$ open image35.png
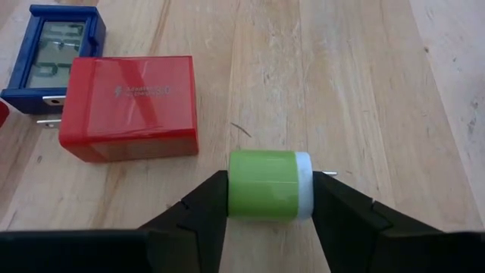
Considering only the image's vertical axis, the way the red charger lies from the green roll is up.
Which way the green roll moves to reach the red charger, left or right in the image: left.
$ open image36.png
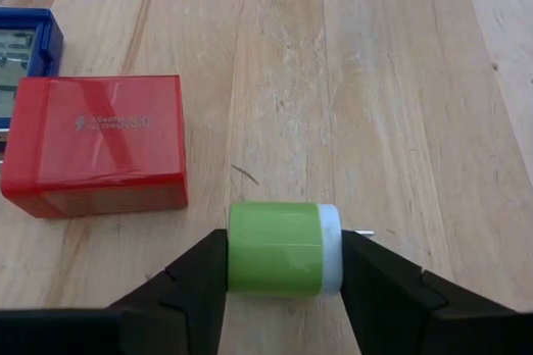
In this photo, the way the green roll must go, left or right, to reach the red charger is left.
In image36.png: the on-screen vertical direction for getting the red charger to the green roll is down
